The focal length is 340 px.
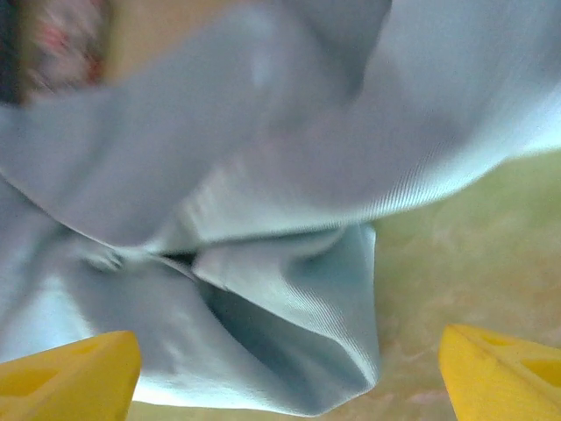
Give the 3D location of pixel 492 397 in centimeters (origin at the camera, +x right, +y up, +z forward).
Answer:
(4.4, -3.9, 7.1)

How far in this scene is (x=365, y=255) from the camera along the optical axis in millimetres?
227

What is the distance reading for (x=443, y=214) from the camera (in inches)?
8.93

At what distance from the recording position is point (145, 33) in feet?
1.199

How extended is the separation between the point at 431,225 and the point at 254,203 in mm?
119

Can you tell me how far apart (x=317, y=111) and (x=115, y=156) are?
20.8 centimetres

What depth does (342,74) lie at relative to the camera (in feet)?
0.897

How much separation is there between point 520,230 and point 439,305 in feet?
0.223

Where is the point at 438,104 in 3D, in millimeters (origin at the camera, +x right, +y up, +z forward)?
(71, 49, 155)

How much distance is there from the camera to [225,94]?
0.311 meters

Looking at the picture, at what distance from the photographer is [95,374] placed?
0.074 m

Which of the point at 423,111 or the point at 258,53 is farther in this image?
the point at 258,53

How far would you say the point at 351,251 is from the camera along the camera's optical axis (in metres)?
0.222

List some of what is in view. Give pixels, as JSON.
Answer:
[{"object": "trousers", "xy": [299, 324]}]

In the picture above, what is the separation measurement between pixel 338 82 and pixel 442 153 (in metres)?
0.145

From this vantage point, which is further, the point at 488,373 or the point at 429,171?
the point at 429,171

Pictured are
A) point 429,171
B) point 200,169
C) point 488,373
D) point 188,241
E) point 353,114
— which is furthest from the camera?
point 200,169

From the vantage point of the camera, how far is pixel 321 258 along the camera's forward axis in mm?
215
